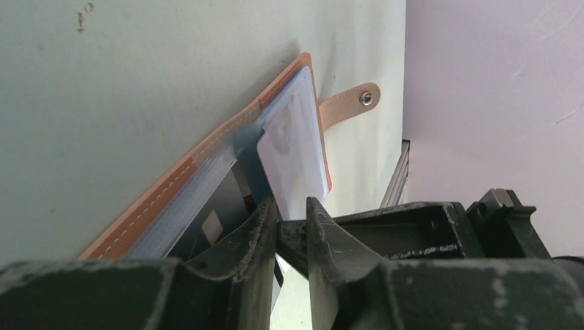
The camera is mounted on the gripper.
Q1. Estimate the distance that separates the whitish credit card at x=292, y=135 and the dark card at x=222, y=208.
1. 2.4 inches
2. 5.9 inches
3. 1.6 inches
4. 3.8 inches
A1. 1.

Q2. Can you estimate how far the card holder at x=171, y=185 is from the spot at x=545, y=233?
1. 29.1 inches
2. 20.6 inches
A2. 1.

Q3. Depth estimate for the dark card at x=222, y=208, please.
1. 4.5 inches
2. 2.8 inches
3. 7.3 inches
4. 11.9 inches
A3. 1.

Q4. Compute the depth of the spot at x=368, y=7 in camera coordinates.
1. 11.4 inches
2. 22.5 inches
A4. 1.

